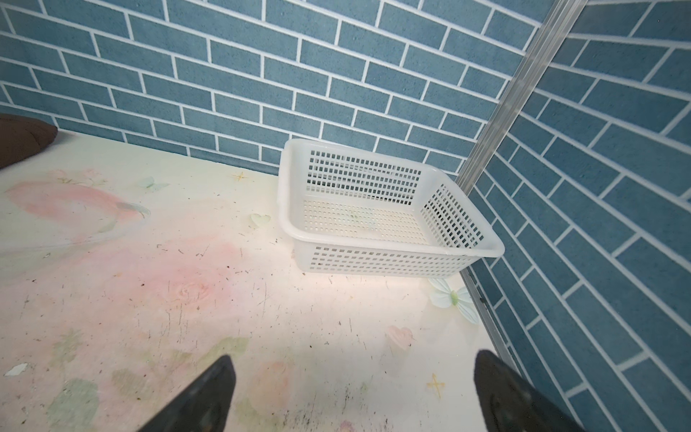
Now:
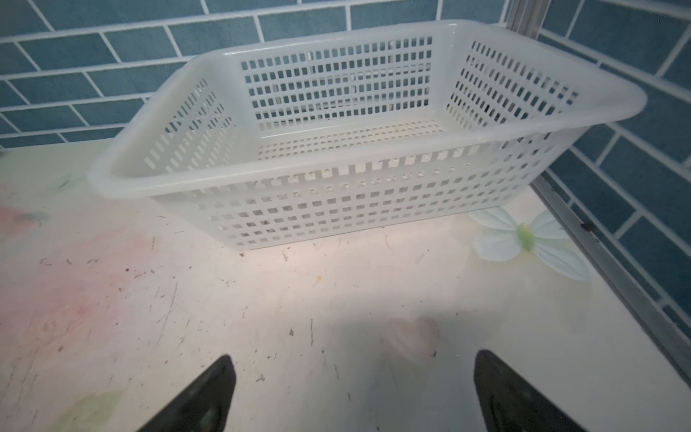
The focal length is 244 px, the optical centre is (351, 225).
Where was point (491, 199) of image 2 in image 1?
[441, 274]
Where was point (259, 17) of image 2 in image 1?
[324, 124]
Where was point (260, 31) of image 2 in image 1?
[322, 130]
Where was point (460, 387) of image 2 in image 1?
[421, 360]
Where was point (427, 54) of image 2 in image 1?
[416, 178]
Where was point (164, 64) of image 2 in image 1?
[246, 123]
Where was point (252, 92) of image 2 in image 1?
[310, 167]
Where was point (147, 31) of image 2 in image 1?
[246, 103]
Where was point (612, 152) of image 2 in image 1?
[496, 264]
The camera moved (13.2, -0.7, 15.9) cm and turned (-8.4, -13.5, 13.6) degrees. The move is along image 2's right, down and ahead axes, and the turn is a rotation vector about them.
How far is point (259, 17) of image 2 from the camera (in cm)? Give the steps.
Same point in image 1: (324, 124)
Lens distortion: small, but non-square pixels can throw off triangulation
Depth by eye ≈ 33.3 cm
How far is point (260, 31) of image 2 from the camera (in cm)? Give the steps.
Same point in image 1: (322, 130)
Lens distortion: small, but non-square pixels can throw off triangulation
Depth by eye ≈ 34.3 cm
